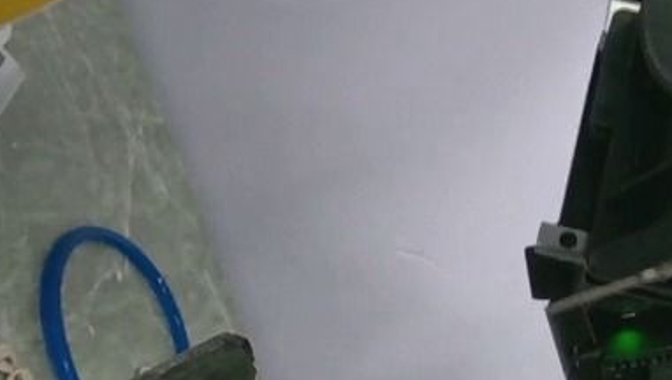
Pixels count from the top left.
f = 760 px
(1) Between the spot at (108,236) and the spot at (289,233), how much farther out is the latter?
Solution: 23.6cm
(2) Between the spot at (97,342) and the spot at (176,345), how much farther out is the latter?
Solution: 10.2cm
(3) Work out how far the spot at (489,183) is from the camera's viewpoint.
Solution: 86.8cm
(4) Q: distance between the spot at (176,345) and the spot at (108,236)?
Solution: 12.1cm
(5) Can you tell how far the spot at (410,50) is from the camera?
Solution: 89.7cm
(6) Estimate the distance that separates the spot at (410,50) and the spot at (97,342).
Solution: 47.0cm
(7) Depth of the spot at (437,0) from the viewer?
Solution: 88.9cm
